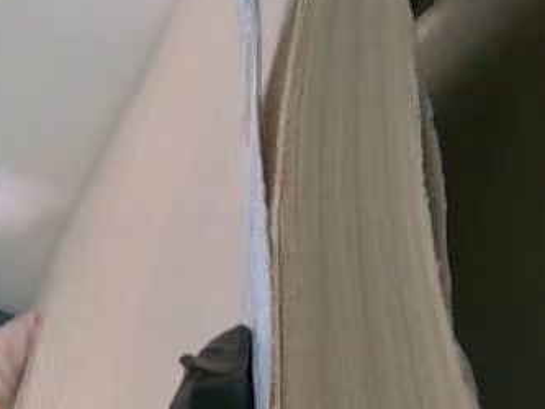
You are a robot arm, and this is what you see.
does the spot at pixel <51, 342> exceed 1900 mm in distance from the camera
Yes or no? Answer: no
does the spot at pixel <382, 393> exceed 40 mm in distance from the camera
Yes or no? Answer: yes
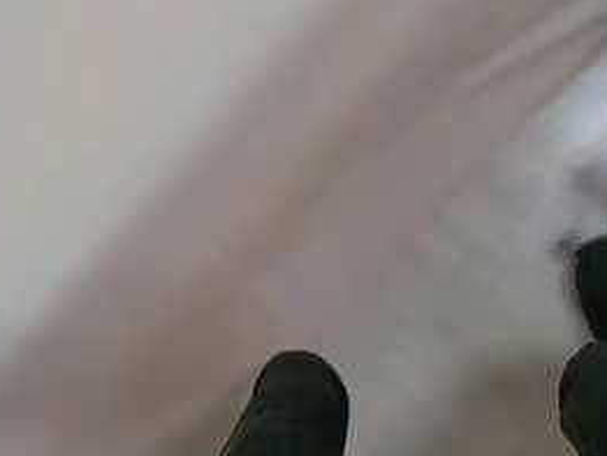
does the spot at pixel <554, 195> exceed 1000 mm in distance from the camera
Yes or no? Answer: no
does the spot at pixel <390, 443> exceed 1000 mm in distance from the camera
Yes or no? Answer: no
